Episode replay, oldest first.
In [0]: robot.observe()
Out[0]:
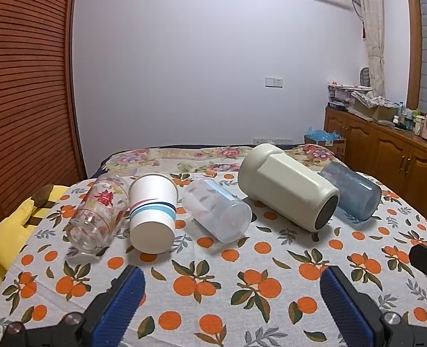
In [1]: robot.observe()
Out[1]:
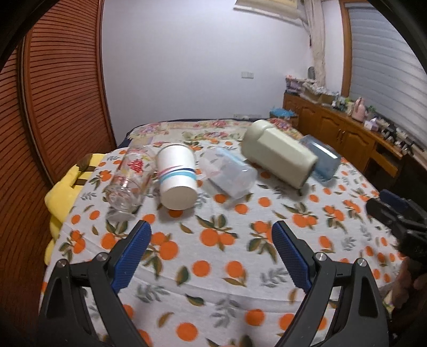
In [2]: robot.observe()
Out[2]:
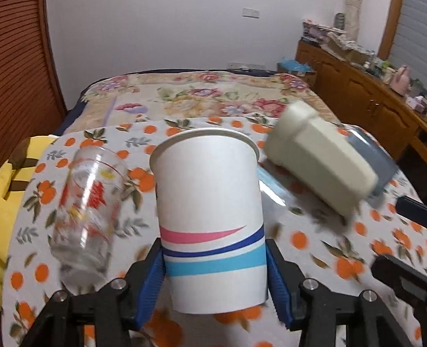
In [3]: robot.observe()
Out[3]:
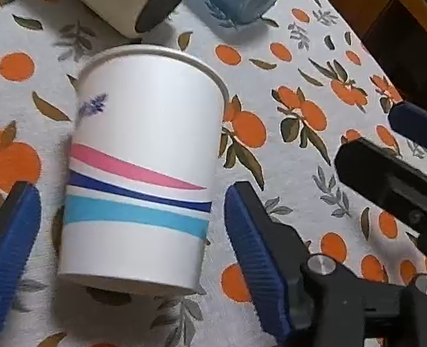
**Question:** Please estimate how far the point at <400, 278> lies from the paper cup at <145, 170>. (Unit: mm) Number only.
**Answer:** 205

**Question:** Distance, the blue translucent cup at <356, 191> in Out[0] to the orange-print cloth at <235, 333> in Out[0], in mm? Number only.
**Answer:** 265

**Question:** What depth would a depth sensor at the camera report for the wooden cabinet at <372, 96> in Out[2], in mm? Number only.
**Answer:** 1127

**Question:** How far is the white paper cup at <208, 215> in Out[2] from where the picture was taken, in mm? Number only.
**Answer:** 88

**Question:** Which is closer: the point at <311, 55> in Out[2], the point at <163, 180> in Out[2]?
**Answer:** point at <163, 180> in Out[2]

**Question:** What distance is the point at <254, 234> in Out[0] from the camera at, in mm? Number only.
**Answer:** 296

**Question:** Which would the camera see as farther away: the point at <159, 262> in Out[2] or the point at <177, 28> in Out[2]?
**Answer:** point at <177, 28> in Out[2]

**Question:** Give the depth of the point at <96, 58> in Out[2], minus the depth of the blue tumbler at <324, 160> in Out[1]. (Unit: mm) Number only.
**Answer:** 1272

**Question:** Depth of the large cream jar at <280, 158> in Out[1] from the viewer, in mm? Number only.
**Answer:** 256

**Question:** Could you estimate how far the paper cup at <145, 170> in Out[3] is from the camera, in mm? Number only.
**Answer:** 121

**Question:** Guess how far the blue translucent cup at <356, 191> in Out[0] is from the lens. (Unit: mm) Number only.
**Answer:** 310

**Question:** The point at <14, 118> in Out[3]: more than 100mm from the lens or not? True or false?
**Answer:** True

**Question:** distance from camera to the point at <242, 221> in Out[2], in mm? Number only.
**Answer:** 91

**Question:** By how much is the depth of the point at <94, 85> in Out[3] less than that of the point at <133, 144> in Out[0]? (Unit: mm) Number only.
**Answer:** 2079

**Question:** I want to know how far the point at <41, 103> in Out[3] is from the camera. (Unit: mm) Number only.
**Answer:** 181

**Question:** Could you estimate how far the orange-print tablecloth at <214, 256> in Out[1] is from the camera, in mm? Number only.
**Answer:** 174

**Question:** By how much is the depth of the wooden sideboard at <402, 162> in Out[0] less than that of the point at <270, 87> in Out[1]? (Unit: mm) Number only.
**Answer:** 698

